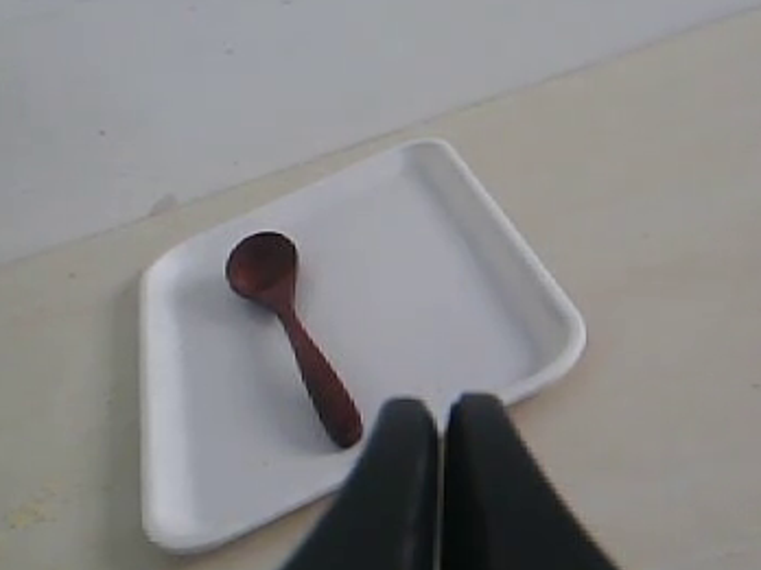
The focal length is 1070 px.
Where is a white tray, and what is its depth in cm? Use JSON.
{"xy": [429, 302], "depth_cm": 51.5}
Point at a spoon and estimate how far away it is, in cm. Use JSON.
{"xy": [263, 265], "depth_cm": 57.2}
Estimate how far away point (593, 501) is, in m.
0.378
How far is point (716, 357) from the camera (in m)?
0.420
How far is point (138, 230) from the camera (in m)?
0.702
